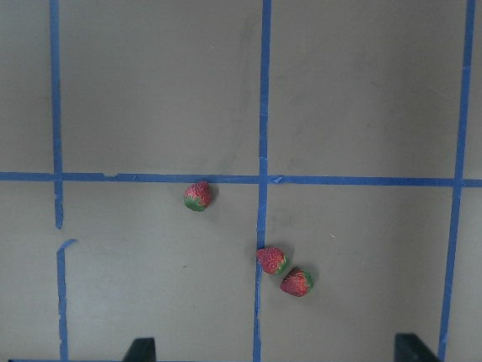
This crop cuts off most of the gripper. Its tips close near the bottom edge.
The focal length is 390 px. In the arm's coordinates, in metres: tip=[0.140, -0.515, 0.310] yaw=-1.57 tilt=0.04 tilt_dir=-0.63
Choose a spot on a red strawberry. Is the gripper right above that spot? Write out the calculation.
Red strawberry: at (272, 259)
Where the gripper would land: (249, 232)
Offset right in the image ≈ 0.025 m
Offset up in the image ≈ -0.028 m
Image right, in the arm's axes = (cos(yaw), sin(yaw)) = (cos(-1.57), sin(-1.57)) = (0.001, -1.000)
Image up, in the arm's axes = (-sin(yaw), cos(yaw)) = (1.000, 0.001)
Move = offset right * image right + offset up * image up = 0.025 * (0.001, -1.000) + (-0.028) * (1.000, 0.001) = (-0.028, -0.025) m
Goal = tip + move = (0.140, -0.515) + (-0.028, -0.025) = (0.112, -0.540) m
Length of the move = sqrt((-0.028)^2 + (-0.025)^2) = 0.038 m
Lined up (within 0.02 m)? 0.038 >= 0.02, so no
